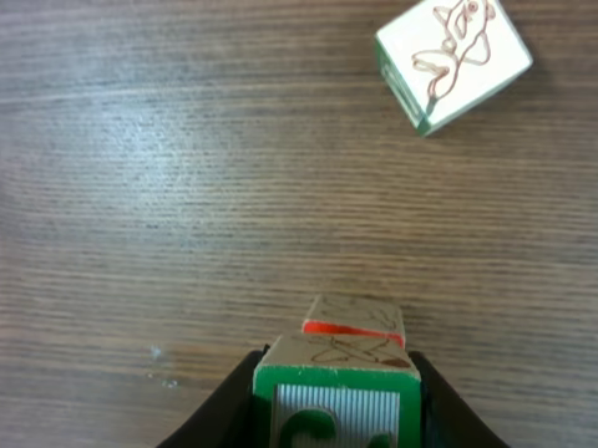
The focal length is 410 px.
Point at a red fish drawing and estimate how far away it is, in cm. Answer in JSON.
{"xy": [462, 19], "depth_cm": 10.5}
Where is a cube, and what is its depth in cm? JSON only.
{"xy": [335, 391], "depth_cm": 7.7}
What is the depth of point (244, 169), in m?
0.147
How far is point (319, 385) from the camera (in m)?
0.077
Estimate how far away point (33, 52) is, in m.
0.153
